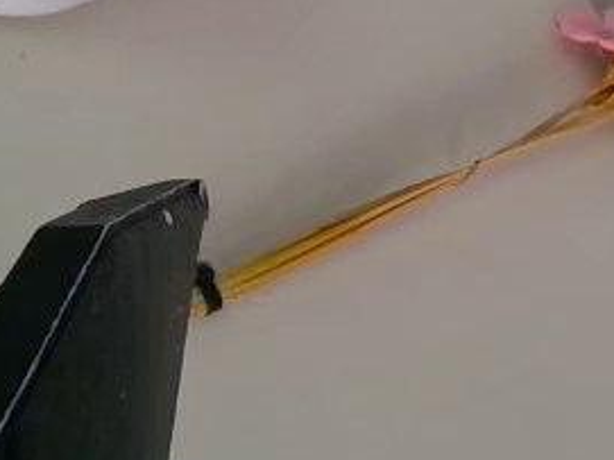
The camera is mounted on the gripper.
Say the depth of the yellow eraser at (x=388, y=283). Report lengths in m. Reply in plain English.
The camera can't see the yellow eraser from here.

Tell me how far into the scene the yellow stems at (x=377, y=214) sits, measured from the camera. Report lengths in m. Reply in plain English.
Somewhere near 0.313 meters.

